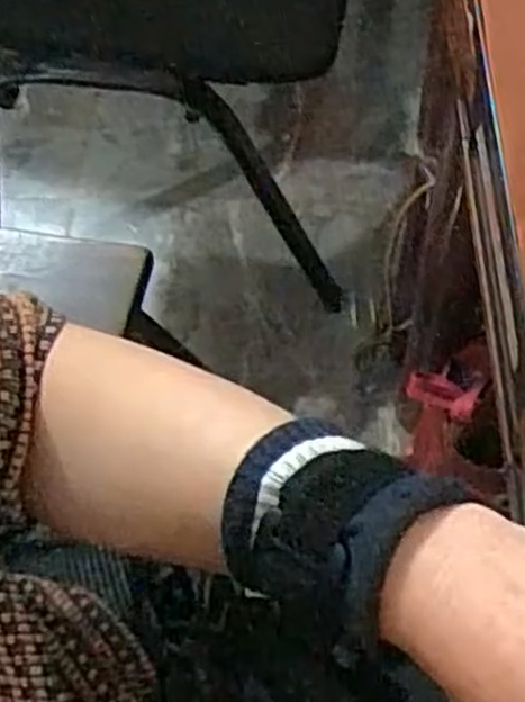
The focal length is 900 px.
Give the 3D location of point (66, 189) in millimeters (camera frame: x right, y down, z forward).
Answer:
(-302, -254, 1429)

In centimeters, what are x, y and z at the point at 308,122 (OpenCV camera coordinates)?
(7.4, -36.6, 140.9)

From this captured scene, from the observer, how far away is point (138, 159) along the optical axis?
1431 mm

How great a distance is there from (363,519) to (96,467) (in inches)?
4.26

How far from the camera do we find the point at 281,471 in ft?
1.018

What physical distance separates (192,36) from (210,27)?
0.089 ft

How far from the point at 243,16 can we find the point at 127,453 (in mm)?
741

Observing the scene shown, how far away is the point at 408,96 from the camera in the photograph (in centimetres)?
138.1

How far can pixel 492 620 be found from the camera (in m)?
0.260

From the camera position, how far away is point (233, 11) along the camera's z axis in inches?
38.00

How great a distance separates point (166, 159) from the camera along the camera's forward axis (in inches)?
56.55

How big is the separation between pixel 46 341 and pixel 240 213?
98.0 centimetres

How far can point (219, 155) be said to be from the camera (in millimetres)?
1389

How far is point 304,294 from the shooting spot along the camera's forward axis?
128.4cm

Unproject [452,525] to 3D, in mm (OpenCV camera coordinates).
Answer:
(62, 56, 289)

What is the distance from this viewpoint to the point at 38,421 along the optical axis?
0.361 metres

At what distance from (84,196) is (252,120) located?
0.287 meters
